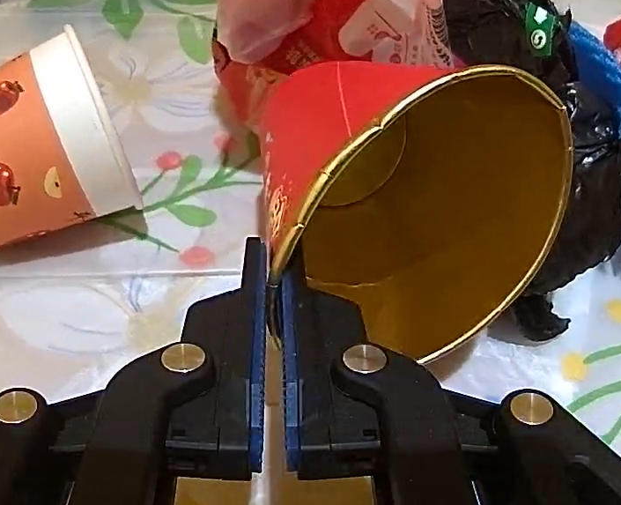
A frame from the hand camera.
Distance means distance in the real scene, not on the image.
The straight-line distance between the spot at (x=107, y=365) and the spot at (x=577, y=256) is 15.3 centimetres.
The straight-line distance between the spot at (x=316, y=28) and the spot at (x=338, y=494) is 13.7 centimetres.
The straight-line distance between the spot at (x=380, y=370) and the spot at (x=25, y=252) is 15.3 centimetres.
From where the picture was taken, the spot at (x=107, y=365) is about 16.0 centimetres away.
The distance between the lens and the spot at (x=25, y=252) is 18.0 centimetres.
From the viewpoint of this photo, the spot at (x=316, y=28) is 15.2 centimetres away.
